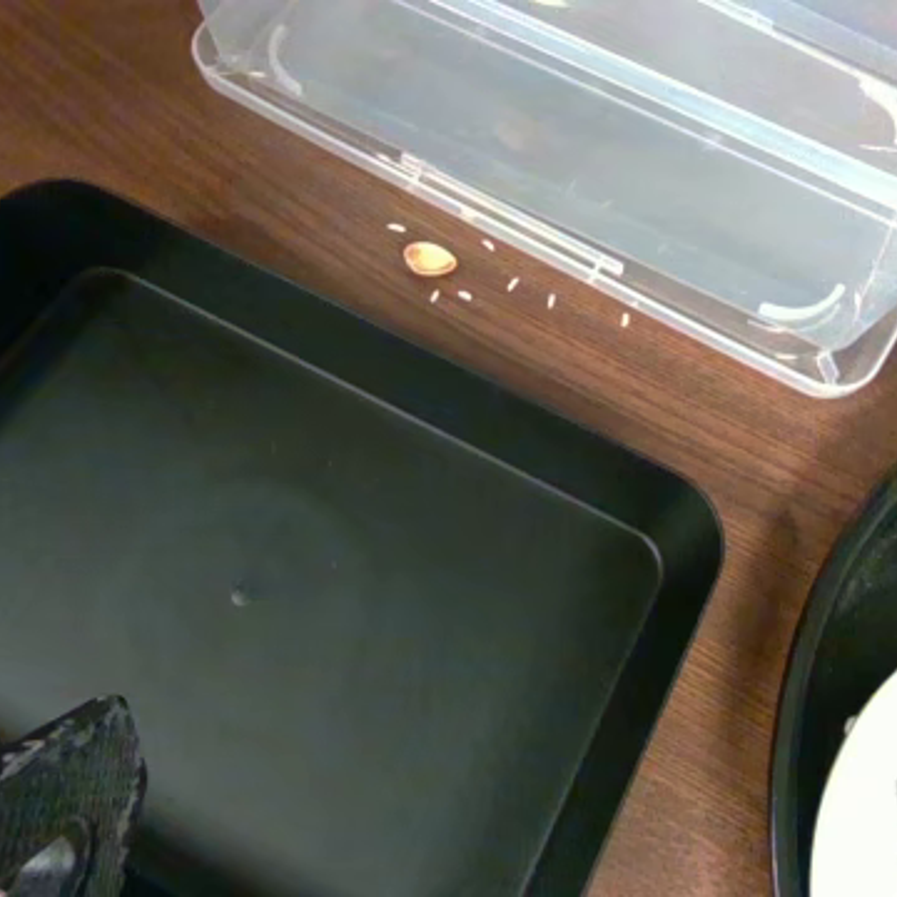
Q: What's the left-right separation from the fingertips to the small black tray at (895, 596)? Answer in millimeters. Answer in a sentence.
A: The side offset from the fingertips to the small black tray at (895, 596) works out to 128 mm to the right.
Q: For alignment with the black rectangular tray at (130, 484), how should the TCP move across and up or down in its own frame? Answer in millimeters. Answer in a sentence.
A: The sideways and vertical offset from the gripper's axis to the black rectangular tray at (130, 484) is 142 mm to the left and 62 mm down.
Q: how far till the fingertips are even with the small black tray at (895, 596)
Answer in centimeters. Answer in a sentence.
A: Looking down the gripper's axis, the fingertips are behind the small black tray at (895, 596) by 16.7 cm.
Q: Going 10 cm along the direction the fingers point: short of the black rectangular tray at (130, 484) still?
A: yes
